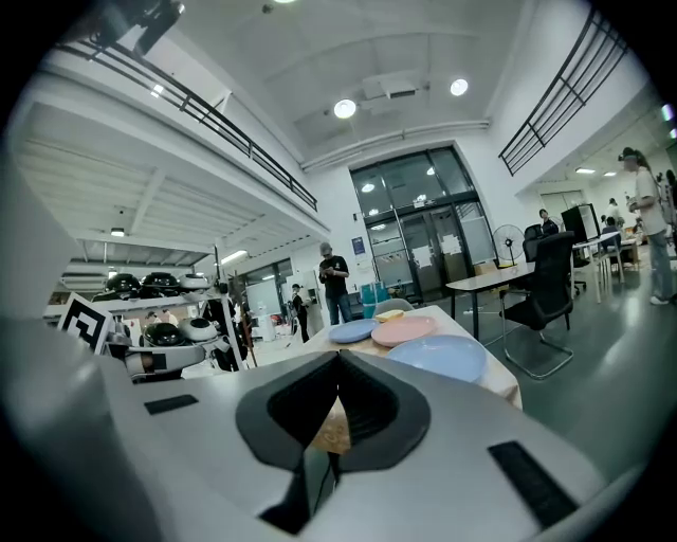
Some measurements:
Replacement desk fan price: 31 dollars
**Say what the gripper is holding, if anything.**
Nothing

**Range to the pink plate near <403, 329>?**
~0.60 m

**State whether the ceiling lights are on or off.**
On

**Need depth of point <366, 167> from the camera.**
~4.44 m

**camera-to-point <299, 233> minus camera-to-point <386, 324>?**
~3.50 m

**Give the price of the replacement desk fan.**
31 dollars

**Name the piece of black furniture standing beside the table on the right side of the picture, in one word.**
Chair

